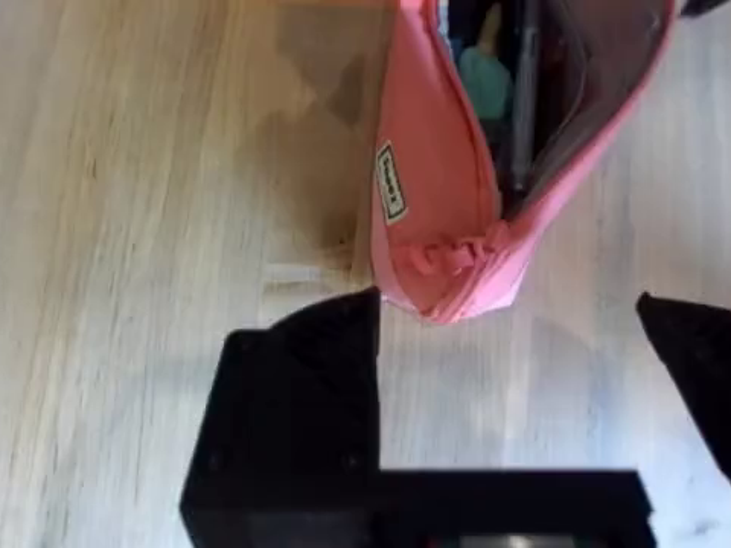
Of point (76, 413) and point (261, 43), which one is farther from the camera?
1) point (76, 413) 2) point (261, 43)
2)
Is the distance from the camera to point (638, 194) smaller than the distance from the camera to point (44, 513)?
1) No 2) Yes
1)
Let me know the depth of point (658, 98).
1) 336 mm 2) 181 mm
1)
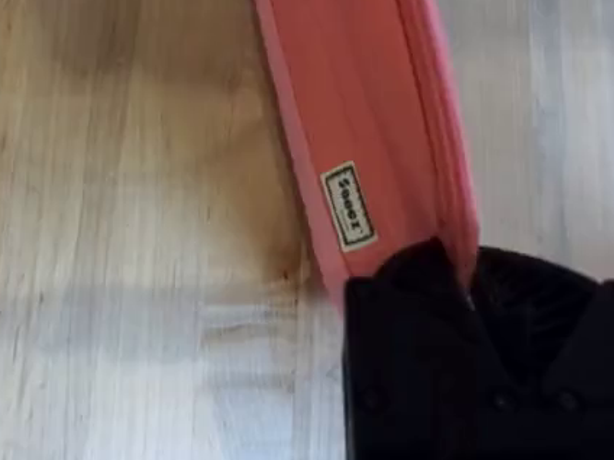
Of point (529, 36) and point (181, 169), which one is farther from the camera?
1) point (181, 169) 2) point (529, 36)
2)
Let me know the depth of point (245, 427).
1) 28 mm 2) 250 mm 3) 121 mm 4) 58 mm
2)
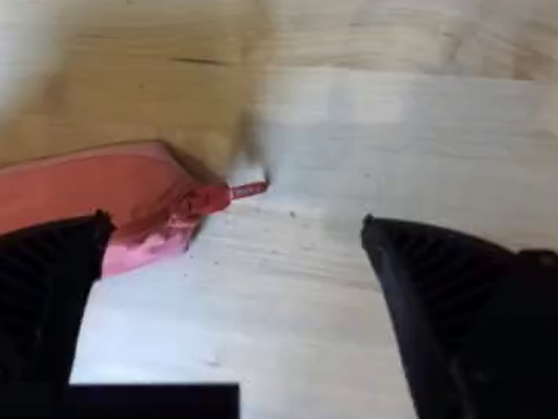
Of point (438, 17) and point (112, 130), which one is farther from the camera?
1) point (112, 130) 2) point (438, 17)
1)
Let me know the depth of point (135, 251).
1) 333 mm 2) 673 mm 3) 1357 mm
1)
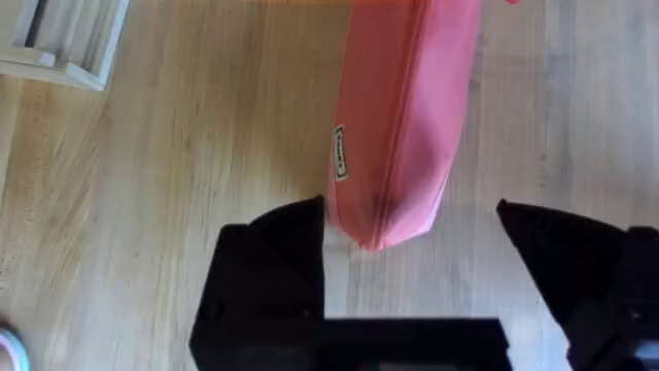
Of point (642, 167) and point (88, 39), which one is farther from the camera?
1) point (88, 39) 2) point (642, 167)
1)
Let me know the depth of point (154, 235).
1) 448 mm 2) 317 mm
2)
